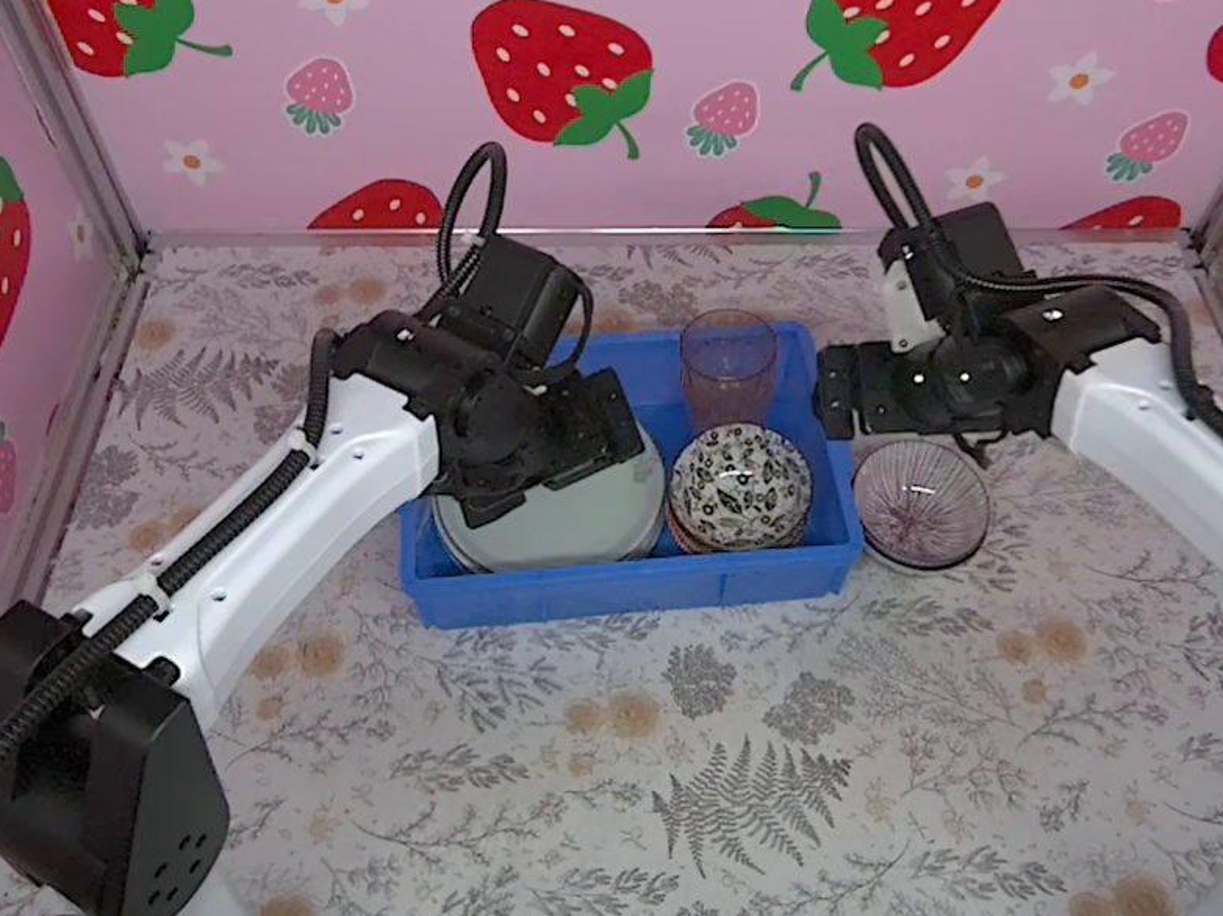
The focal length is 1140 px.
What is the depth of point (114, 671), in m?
0.472
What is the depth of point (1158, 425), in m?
0.562
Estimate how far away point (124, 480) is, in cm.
104.9
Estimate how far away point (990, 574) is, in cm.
98.8
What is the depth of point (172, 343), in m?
1.155
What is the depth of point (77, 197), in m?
1.189
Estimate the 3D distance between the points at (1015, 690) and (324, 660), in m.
0.563
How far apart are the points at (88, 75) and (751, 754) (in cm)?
87.7
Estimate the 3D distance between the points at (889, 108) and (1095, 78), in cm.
20.2
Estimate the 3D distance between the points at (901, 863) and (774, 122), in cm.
69.5
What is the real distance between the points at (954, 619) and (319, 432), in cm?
62.3
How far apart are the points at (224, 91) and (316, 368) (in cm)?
66.3
